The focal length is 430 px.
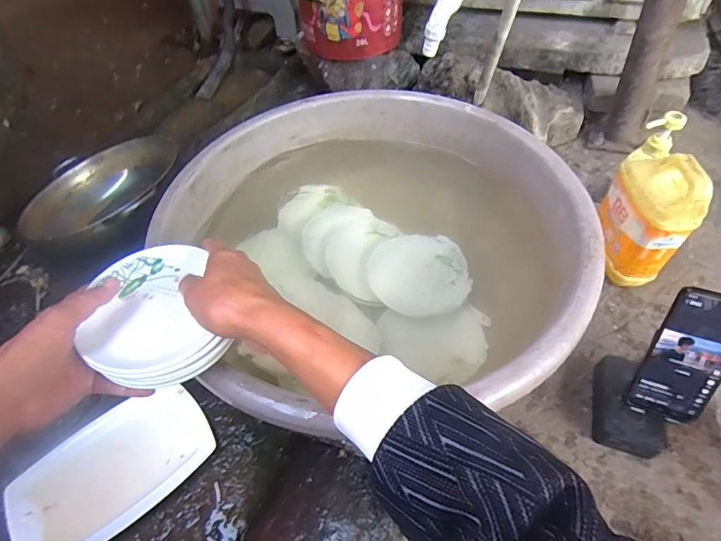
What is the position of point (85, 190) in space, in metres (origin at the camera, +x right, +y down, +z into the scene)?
(-0.637, -0.186, 0.997)

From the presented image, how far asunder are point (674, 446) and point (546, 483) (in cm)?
49.1

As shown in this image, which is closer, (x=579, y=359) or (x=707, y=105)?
(x=579, y=359)

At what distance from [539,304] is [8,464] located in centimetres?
89.3

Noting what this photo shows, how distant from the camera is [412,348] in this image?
621mm

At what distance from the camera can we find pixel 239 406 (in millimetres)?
412

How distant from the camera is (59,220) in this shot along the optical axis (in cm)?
94.0

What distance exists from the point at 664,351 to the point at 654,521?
8.53 inches

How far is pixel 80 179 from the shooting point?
0.988 metres

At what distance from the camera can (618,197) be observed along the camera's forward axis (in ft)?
2.236

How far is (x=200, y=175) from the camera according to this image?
24.59 inches

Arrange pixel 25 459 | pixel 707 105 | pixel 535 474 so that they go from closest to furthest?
pixel 535 474, pixel 25 459, pixel 707 105

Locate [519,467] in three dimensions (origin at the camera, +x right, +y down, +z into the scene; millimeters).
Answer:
(88, 110, 241)

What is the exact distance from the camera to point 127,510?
66.2cm

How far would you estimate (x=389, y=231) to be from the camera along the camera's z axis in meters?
0.686

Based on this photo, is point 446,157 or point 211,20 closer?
point 446,157

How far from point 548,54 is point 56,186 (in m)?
1.227

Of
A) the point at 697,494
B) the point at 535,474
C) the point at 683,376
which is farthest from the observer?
the point at 697,494

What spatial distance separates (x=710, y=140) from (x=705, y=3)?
330mm

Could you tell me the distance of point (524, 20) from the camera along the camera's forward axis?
1.165 meters

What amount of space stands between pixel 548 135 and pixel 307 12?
0.662m

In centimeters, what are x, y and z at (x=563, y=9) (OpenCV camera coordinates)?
(54.8, -70.3, 116.8)

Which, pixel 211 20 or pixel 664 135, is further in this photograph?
pixel 211 20
